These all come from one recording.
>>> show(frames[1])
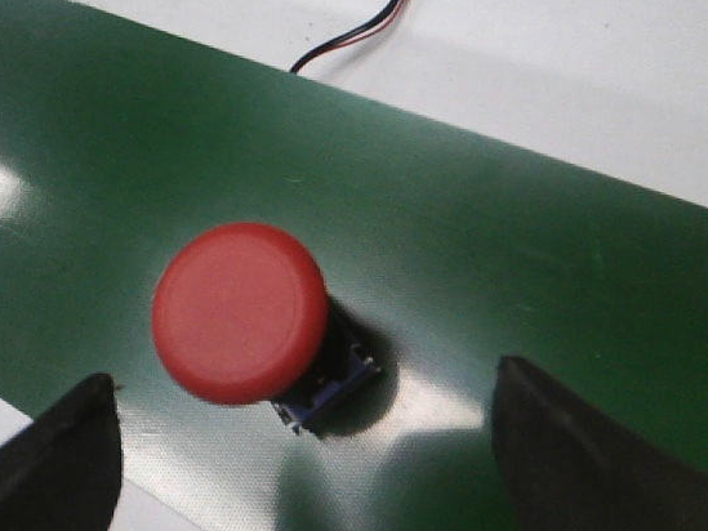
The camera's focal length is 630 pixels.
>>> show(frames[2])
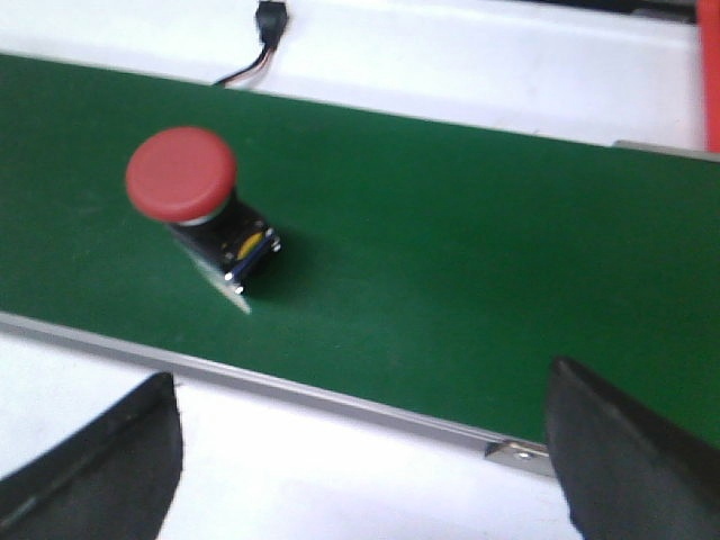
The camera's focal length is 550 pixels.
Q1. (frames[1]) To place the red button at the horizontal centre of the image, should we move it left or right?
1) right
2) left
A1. 1

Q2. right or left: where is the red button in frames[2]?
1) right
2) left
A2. 2

